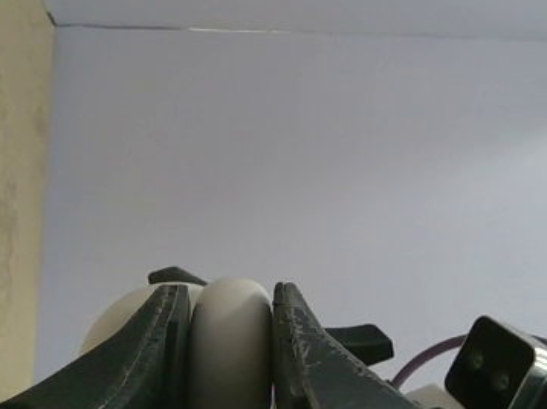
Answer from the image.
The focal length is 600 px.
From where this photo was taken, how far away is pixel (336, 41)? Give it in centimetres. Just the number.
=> 90.4
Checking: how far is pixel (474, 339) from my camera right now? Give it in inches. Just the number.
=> 11.0
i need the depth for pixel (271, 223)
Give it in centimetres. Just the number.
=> 82.3
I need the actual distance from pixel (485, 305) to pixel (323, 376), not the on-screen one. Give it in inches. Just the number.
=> 32.5
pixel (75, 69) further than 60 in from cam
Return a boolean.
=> False
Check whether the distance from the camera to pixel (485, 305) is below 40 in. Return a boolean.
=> True
